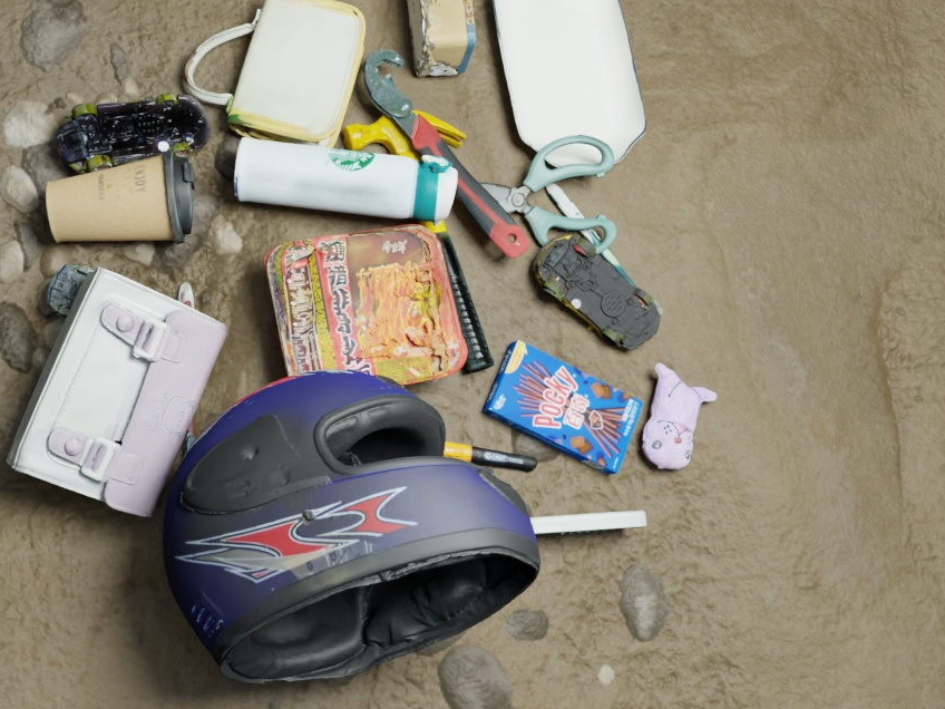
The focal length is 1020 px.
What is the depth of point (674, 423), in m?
1.089
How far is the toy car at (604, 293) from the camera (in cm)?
111.7
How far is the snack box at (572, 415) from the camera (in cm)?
109.2
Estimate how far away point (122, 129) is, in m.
1.035
